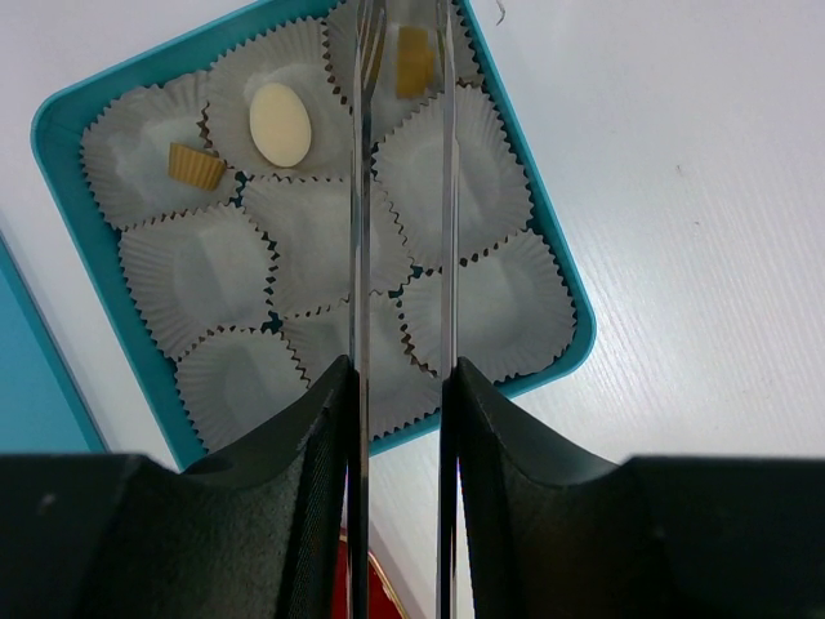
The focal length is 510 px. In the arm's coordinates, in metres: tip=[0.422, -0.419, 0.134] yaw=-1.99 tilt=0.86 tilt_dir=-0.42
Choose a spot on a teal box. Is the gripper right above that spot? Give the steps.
Teal box: pixel (67, 112)
Spot straight below the gripper: (404, 347)
Gap right in the image ≈ -0.140 m
Gap up in the image ≈ 0.100 m
Image right, in the arm's axes = (cos(yaw), sin(yaw)) = (cos(-1.99), sin(-1.99)) = (-0.407, -0.913)
Image up, in the arm's axes = (-sin(yaw), cos(yaw)) = (0.913, -0.407)
Move = gap right × image right + gap up × image up = -0.140 × (-0.407, -0.913) + 0.100 × (0.913, -0.407) = (0.148, 0.087) m
New position = tip + move = (0.422, -0.419) + (0.148, 0.087) = (0.570, -0.332) m
Distance to move = √(0.148² + 0.087²) = 0.172 m
Lined up (within 0.02 m)? 0.172 ≥ 0.02, so no
